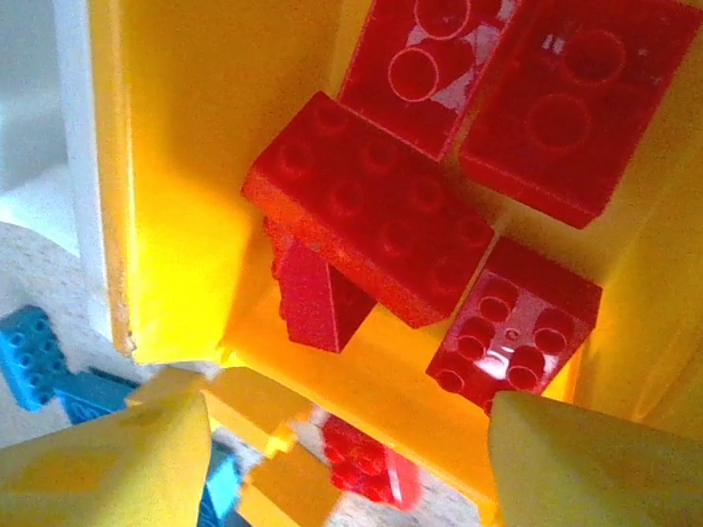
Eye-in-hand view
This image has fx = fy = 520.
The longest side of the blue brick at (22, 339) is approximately 64 mm.
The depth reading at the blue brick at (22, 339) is 333 mm.
